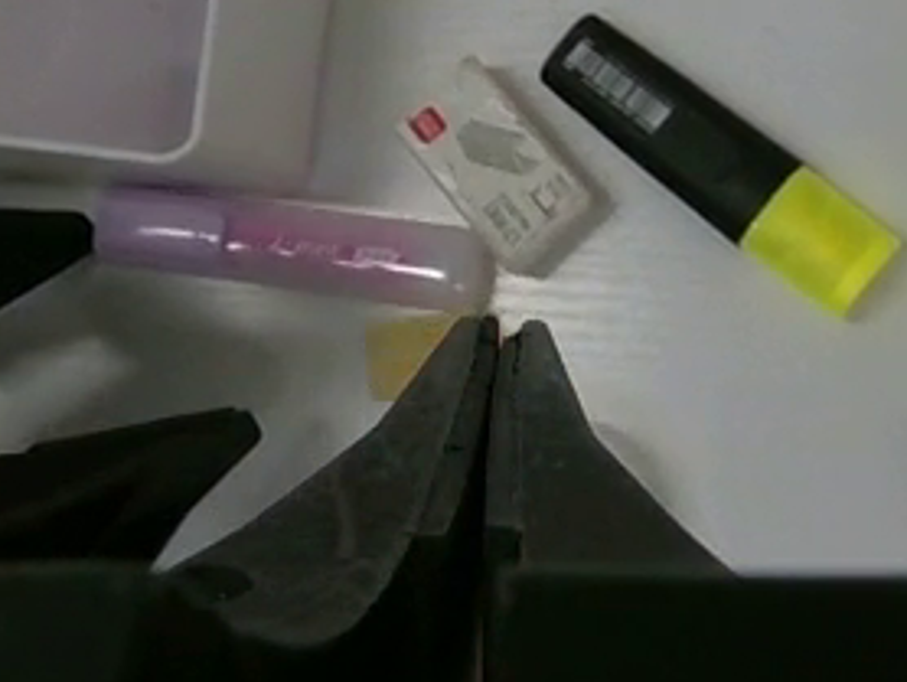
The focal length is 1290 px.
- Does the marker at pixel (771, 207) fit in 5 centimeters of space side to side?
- Yes
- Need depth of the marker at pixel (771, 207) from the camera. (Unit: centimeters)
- Approx. 32.7 centimeters
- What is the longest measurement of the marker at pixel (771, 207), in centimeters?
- Approx. 10.4 centimeters
